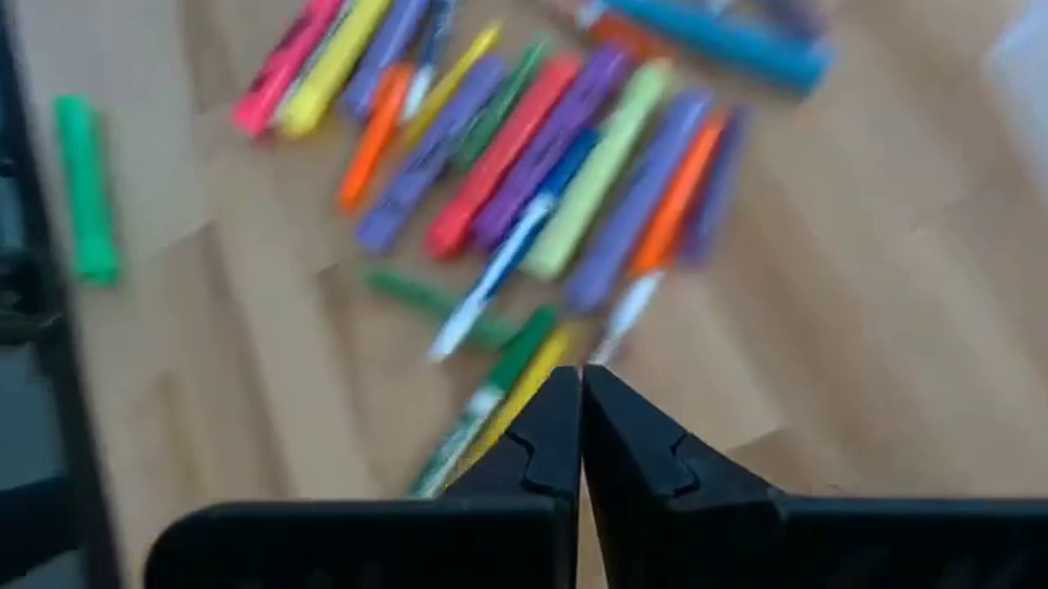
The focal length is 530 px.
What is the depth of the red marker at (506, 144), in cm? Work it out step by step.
Actual span: about 12.1 cm
Endpoints: (434, 255), (566, 55)
Apparent span = sqrt((566 - 434)^2 + (255 - 55)^2) = 240 px
Distance = focal length * actual span / apparent span = 530 * 12.1 / 240 = 26.7 cm
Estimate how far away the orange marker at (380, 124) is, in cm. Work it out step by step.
Actual span: about 8.5 cm
Endpoints: (346, 212), (404, 66)
Apparent span = sqrt((404 - 346)^2 + (212 - 66)^2) = 157 px
Distance = focal length * actual span / apparent span = 530 * 8.5 / 157 = 28.7 cm
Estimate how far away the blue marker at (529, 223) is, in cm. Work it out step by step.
Actual span: about 13.3 cm
Endpoints: (436, 360), (594, 131)
Apparent span = sqrt((594 - 436)^2 + (360 - 131)^2) = 278 px
Distance = focal length * actual span / apparent span = 530 * 13.3 / 278 = 25.4 cm
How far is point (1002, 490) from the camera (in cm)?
21.3
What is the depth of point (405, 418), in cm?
25.4
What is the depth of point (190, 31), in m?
0.33
